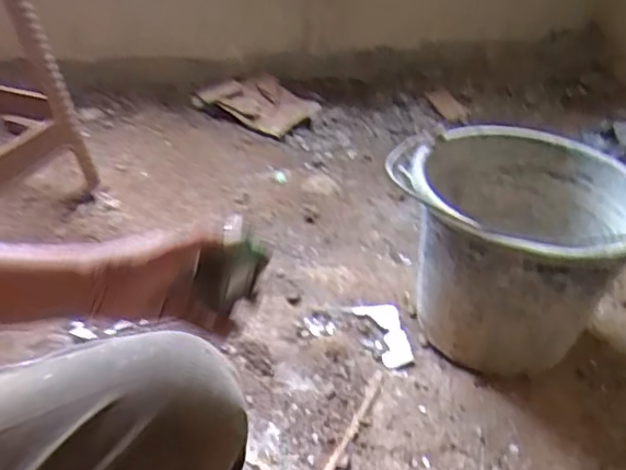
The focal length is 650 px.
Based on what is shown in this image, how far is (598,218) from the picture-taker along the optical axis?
97.9 cm

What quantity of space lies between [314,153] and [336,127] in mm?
92

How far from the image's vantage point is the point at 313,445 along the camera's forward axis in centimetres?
82.6

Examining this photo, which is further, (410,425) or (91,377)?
(410,425)

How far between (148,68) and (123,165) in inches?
15.07

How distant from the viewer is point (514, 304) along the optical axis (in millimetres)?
817

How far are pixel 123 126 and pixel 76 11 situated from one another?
11.62 inches

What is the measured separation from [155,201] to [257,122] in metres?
0.389

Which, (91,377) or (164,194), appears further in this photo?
(164,194)

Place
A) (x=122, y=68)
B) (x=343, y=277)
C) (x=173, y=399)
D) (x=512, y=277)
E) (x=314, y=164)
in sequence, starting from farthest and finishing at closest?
(x=122, y=68) → (x=314, y=164) → (x=343, y=277) → (x=512, y=277) → (x=173, y=399)

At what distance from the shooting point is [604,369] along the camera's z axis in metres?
0.971

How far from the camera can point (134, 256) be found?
21.59 inches

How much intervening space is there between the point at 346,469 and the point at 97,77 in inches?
45.72

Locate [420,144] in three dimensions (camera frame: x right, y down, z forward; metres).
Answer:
(0.153, -0.129, 0.923)

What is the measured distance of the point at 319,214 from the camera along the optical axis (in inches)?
49.72

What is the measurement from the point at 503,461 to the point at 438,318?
21.3 centimetres

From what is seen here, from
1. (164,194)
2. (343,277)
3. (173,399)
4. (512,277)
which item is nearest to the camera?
(173,399)

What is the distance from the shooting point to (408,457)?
808mm

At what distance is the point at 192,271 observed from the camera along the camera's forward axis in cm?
55.9

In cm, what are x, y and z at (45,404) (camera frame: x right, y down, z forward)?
(-15.6, 9.9, 38.1)

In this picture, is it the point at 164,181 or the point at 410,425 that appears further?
the point at 164,181

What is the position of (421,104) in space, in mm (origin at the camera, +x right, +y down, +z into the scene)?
(281, -336, 1679)

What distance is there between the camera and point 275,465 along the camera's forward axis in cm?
79.8
